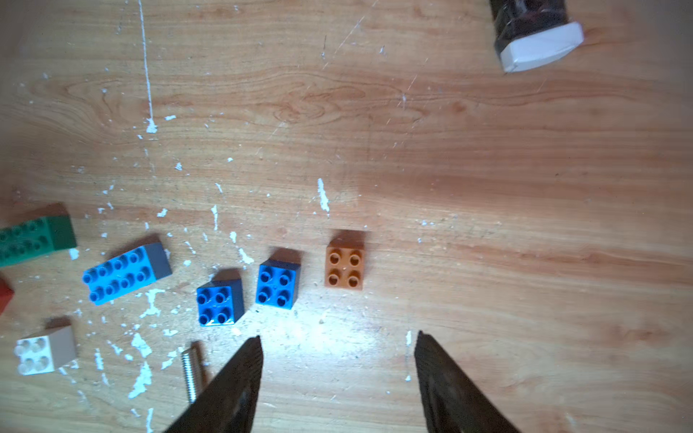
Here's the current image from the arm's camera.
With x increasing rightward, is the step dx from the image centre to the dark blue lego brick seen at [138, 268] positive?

No

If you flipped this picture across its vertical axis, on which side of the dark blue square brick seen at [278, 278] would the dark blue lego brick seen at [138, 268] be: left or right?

Right

